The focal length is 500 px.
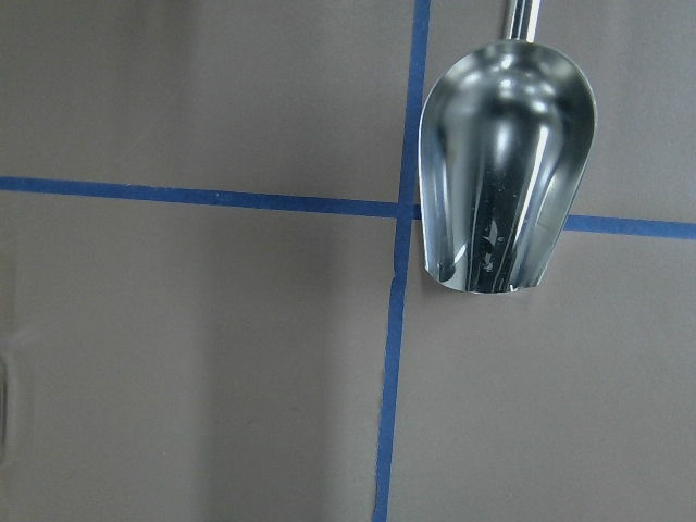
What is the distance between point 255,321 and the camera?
1.121 ft

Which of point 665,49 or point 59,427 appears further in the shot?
point 59,427

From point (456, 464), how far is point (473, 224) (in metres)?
0.161

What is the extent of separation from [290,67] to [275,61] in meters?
0.011

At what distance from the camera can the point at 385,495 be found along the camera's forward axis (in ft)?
1.114

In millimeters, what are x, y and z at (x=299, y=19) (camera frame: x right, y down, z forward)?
(-33, -158, 331)

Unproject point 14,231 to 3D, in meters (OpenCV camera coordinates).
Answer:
(-0.235, -0.020, 0.353)

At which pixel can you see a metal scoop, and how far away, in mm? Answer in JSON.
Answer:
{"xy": [506, 164], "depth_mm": 295}

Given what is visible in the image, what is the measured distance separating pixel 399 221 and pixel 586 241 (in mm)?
120

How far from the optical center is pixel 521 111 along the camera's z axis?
28.6cm

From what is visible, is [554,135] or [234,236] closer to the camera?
[554,135]

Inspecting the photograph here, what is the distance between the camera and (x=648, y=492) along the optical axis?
0.325 metres

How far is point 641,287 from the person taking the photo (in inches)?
12.60

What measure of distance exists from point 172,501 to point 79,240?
19.4 centimetres

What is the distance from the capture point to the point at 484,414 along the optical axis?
1.088ft

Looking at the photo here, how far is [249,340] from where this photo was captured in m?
0.343

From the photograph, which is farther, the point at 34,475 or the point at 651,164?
the point at 34,475

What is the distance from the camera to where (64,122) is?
1.137 ft
